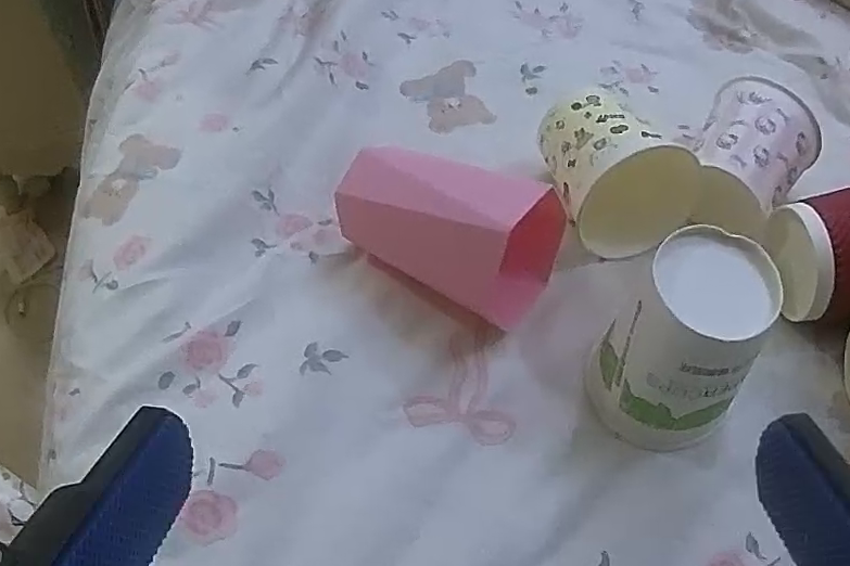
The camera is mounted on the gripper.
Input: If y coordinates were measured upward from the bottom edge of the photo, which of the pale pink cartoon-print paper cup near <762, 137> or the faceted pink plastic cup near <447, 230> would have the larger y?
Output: The pale pink cartoon-print paper cup
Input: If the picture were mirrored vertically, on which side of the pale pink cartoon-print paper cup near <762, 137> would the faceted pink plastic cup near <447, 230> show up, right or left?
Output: Left
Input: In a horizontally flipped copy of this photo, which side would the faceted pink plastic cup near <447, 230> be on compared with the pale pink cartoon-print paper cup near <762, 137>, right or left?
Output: Right
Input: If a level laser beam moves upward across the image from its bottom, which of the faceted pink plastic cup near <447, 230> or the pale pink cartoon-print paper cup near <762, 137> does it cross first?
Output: The faceted pink plastic cup
